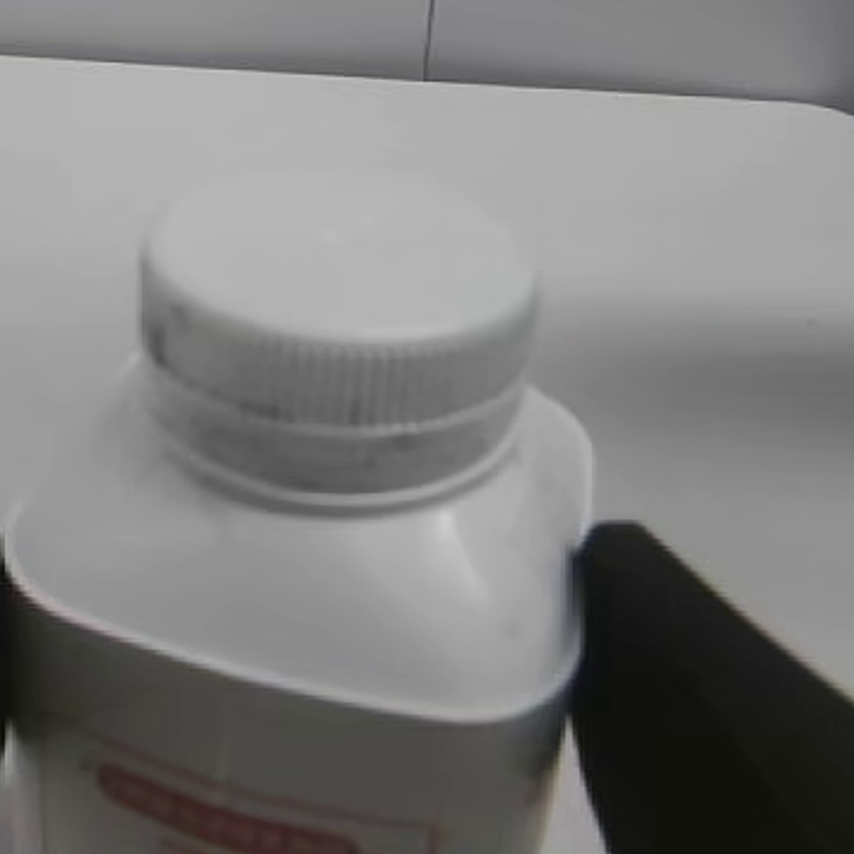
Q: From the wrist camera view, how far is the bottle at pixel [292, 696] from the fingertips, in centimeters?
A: My estimate: 2.8 cm.
